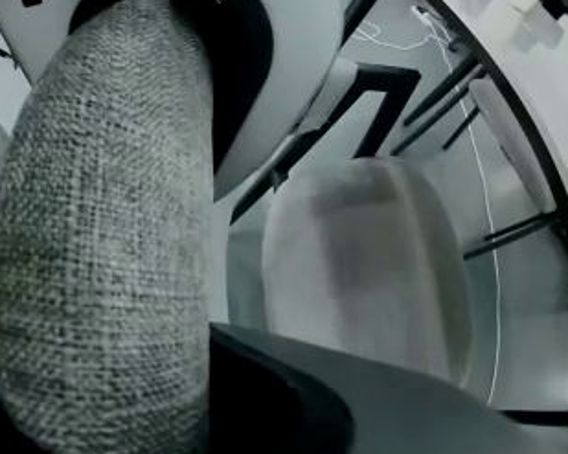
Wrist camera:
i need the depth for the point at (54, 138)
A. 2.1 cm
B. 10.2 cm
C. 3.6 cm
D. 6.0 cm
B.
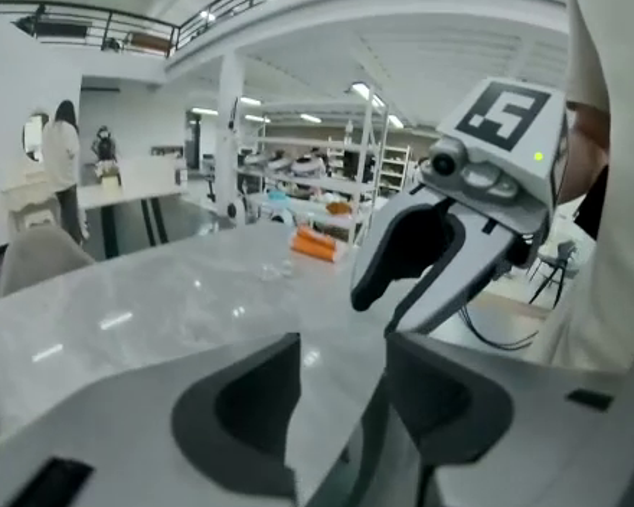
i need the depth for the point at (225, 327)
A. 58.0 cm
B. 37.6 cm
B.
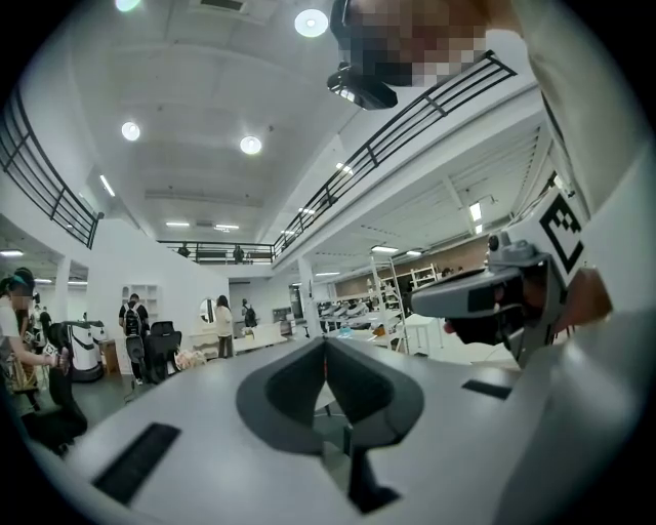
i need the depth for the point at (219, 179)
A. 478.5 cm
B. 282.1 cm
A.
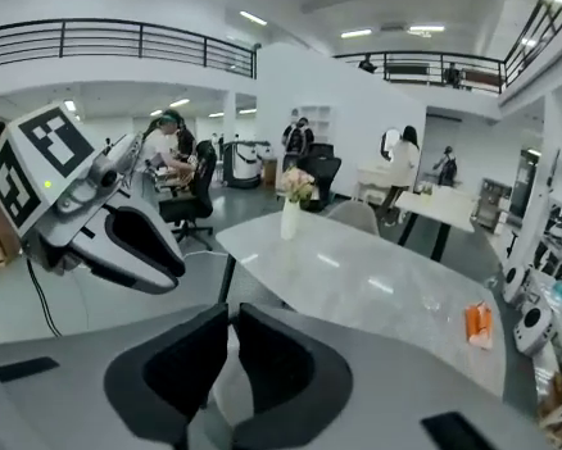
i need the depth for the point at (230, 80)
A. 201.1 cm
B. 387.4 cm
B.
